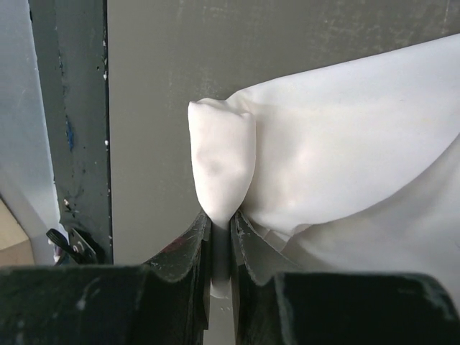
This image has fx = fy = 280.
Is the white cloth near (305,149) positioned to the left or right of the gripper in this frame? -> Right.
